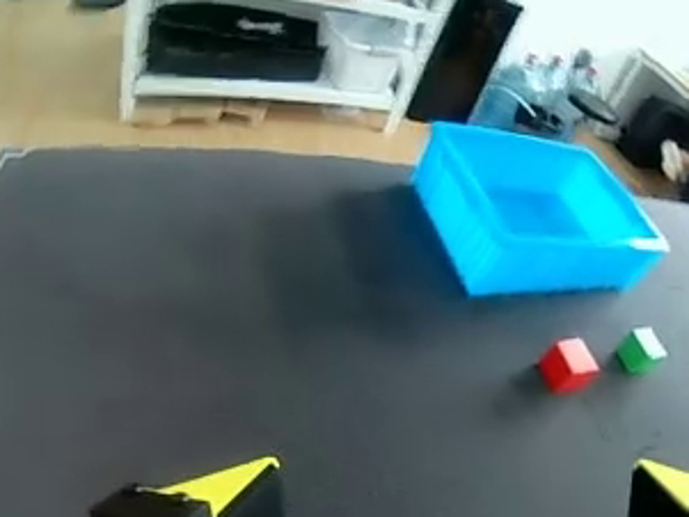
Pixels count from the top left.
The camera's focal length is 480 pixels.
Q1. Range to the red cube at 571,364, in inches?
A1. roughly 12.7 inches

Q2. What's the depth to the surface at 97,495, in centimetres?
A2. roughly 21.8 centimetres

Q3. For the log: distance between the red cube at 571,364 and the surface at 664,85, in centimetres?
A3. roughly 294.1 centimetres

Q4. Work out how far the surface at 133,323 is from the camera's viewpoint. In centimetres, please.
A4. roughly 30.0 centimetres

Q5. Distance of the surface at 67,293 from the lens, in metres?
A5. roughly 0.296 metres

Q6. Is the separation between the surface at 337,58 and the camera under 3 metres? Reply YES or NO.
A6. YES

